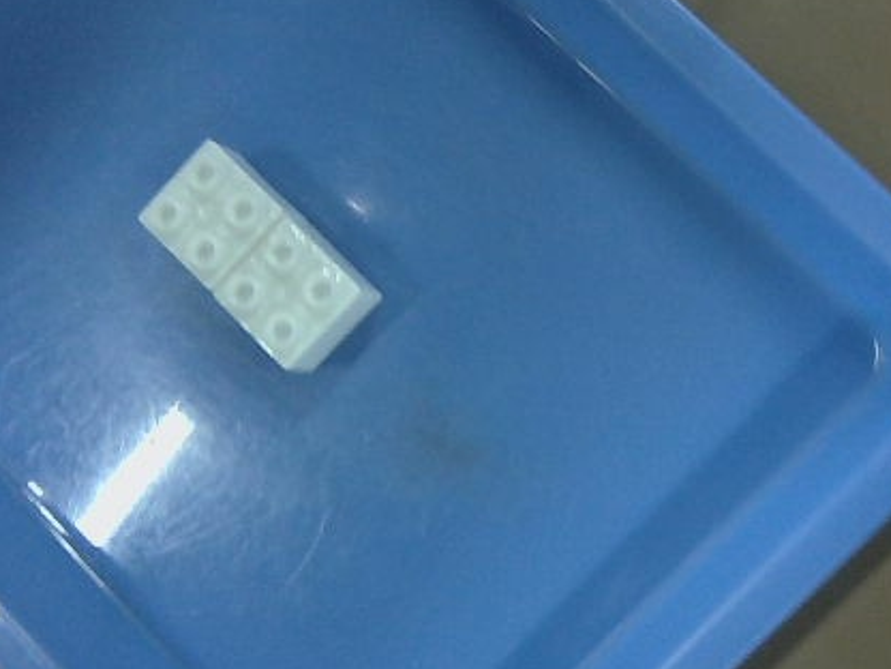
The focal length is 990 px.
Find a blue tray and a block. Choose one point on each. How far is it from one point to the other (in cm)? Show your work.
Blue tray: pixel (669, 354), depth ≈ 28.7 cm
Block: pixel (273, 273), depth ≈ 28.0 cm
Difference in the image plane ≈ 11.5 cm
Depth difference = 28.7 - 28.0 = 0.7 cm
Total distance = sqrt(difference in the image plane^2 + depth difference^2) = sqrt(11.5^2 + 0.7^2) = 11.5 cm
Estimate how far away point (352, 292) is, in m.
0.277
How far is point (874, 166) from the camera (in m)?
0.285
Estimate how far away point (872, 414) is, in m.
0.271
